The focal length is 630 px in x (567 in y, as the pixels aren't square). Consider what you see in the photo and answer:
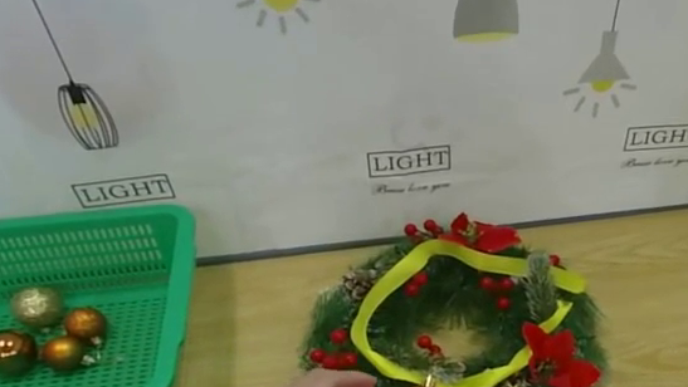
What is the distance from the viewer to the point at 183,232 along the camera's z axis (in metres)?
0.647

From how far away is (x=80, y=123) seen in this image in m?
0.642

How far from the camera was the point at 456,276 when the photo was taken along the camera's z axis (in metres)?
0.641

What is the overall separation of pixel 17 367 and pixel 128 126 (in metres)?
0.277

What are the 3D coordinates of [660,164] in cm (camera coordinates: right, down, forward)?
(37.2, -4.2, 71.8)

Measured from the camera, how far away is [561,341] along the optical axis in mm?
520

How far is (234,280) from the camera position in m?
0.727

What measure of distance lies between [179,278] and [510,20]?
40.8cm

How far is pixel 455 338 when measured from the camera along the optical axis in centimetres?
62.5

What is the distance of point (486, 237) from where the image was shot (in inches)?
24.78

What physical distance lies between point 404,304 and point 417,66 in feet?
0.848

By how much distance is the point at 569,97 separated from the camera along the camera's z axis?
2.185 feet

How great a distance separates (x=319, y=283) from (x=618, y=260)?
0.343m

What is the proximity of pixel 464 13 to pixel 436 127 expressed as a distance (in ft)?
0.415

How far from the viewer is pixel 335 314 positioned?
596mm

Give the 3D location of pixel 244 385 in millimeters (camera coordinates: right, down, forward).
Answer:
(-97, 205, 602)

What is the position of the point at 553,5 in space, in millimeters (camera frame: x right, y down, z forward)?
(199, -197, 614)
